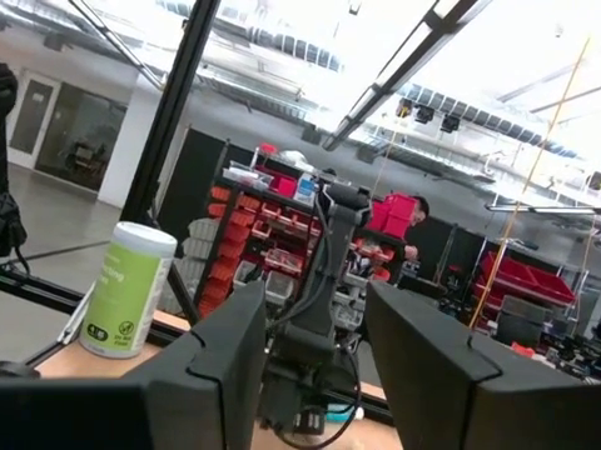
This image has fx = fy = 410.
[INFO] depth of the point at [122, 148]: 207.6 in
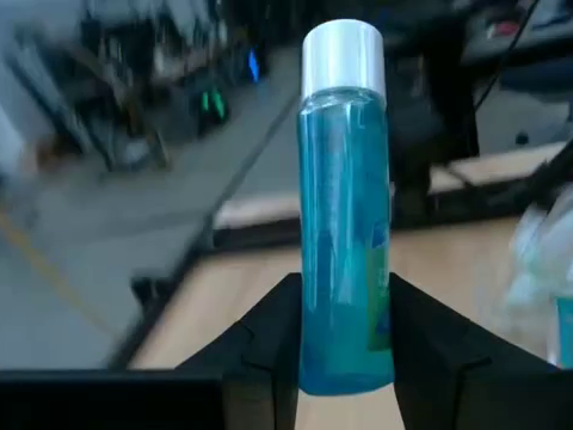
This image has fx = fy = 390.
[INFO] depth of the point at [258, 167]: 131.0 in
